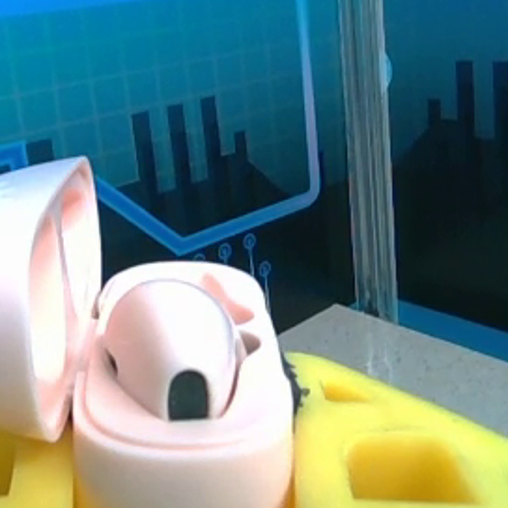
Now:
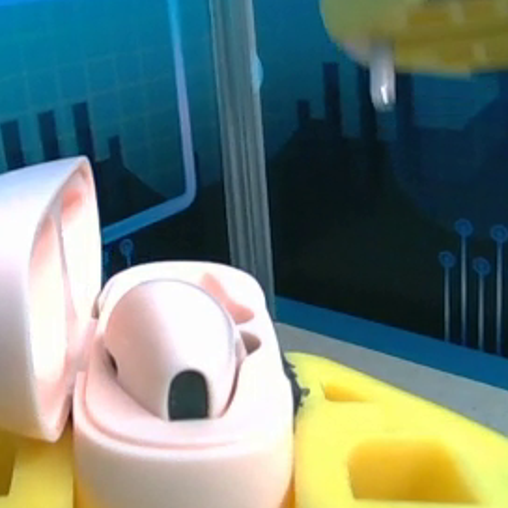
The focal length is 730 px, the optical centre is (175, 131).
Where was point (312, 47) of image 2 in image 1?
[446, 45]
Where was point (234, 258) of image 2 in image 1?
[356, 258]
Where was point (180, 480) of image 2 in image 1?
on the gripper
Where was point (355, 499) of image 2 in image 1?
on the gripper
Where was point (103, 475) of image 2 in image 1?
on the gripper
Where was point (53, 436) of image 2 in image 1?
on the gripper
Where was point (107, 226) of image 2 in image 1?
[231, 220]
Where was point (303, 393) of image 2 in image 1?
on the gripper
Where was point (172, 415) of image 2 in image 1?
on the gripper
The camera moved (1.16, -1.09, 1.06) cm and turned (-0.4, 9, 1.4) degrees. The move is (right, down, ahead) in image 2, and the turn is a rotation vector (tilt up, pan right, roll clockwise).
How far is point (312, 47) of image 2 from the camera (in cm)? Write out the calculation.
Same point in image 1: (446, 45)
Lens distortion: small
With the camera's turn undone = (446, 45) rotated by (0.4, -9, -1.4) degrees = (320, 39)
Disparity in x = 320 - 312 = 8 px, too small to triangulate
Estimated depth: about 82.6 cm
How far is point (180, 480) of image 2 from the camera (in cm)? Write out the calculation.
Same point in image 1: it moves with the camera, so can't triangulate
Estimated depth: about 5.9 cm
